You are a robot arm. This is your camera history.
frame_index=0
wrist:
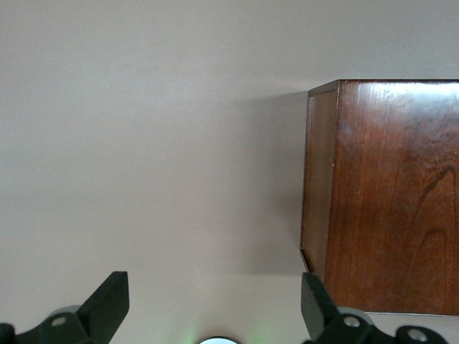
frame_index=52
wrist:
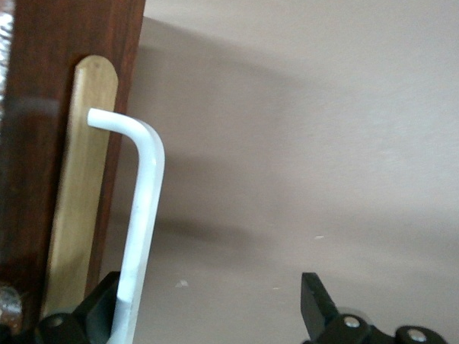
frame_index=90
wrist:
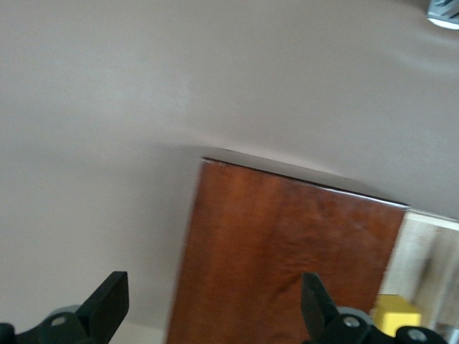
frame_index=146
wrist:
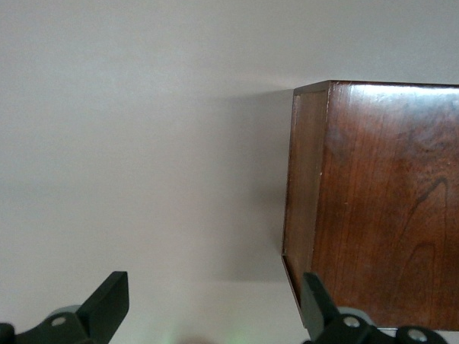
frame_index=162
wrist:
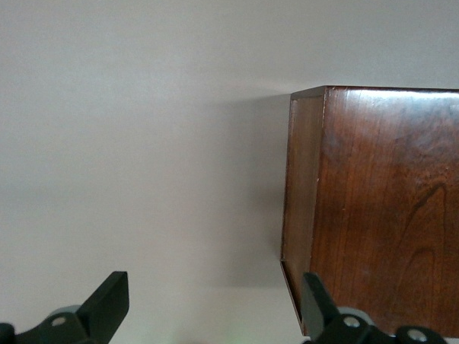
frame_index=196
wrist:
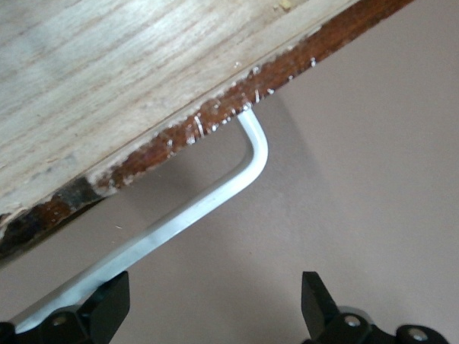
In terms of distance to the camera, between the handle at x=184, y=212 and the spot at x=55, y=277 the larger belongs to the spot at x=55, y=277.
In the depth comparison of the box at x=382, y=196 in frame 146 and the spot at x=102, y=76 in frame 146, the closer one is the box at x=382, y=196 in frame 146.
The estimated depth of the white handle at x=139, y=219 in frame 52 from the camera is 12.3 centimetres.
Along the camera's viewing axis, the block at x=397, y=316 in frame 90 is 41.4 centimetres out.
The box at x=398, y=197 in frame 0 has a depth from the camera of 40.6 centimetres.
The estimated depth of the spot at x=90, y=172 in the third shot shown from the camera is 58.9 centimetres.
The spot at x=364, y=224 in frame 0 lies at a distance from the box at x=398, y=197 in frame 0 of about 6.0 centimetres.
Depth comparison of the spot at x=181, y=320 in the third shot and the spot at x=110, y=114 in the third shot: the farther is the spot at x=110, y=114 in the third shot.
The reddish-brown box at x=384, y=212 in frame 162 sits 37.4 centimetres from the camera.
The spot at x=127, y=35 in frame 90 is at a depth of 55.1 centimetres.
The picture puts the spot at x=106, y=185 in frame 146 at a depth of 59.7 centimetres.
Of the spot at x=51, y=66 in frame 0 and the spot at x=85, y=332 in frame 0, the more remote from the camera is the spot at x=51, y=66 in frame 0.
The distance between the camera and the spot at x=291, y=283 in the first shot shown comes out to 67.1 centimetres.
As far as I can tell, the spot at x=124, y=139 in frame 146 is 57.7 centimetres from the camera.
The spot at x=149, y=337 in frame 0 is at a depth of 72.5 centimetres.
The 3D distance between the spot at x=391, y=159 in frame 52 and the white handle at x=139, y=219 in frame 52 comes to 21.7 centimetres.
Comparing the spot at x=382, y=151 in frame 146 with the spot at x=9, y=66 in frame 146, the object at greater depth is the spot at x=9, y=66 in frame 146.
